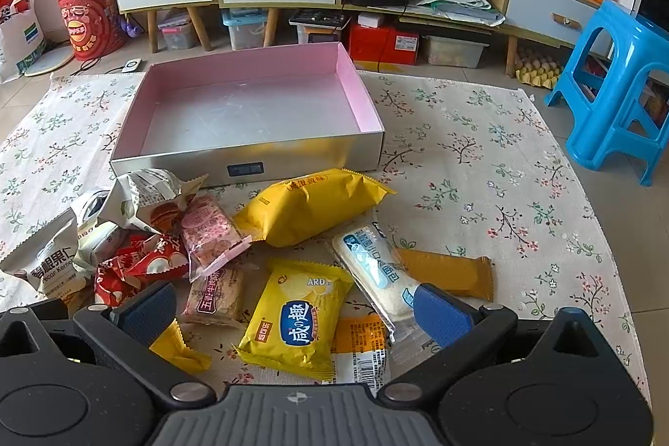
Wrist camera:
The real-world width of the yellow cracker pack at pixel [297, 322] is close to 0.052 metres.
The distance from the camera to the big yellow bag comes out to 0.264 metres.
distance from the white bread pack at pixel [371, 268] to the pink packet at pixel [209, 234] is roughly 0.113 metres
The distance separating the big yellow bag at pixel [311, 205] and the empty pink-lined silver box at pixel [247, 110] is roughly 0.191 metres.
